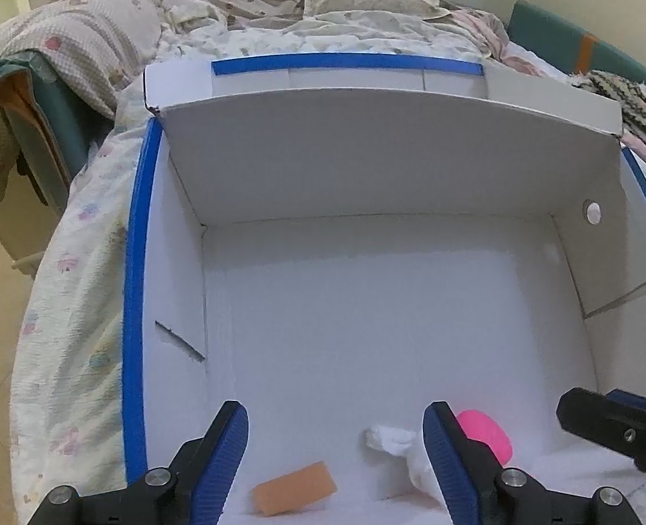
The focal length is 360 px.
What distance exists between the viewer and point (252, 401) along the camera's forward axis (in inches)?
8.64

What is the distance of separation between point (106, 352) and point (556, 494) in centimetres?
29.7

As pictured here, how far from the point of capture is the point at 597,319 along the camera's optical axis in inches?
9.49

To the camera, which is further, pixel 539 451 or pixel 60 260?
pixel 60 260

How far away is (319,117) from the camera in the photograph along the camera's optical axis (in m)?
0.191

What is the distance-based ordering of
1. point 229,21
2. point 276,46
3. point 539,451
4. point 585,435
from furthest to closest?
point 229,21 → point 276,46 → point 539,451 → point 585,435

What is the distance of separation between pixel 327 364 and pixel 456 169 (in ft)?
0.548

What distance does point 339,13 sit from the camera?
79.6 cm

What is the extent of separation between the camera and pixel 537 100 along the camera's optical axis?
0.999ft

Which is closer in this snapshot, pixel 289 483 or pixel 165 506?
pixel 165 506

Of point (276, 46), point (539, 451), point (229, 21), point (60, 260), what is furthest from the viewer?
point (229, 21)

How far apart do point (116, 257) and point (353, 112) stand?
248mm

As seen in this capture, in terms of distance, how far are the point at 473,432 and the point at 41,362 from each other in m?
0.343

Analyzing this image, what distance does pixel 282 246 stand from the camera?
270 mm

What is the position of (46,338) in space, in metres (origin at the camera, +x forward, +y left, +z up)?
(0.240, 0.247, -0.056)

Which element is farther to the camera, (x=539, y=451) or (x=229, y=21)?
(x=229, y=21)

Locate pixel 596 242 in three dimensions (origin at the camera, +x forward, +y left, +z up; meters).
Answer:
(0.246, -0.239, 0.028)

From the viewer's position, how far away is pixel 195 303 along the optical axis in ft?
0.739

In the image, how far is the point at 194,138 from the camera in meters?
0.188

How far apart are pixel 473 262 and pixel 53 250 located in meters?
0.400

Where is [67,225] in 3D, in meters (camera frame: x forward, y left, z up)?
(0.304, 0.269, 0.050)

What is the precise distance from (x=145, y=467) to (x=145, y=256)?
0.087m

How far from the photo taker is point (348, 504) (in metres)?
0.188
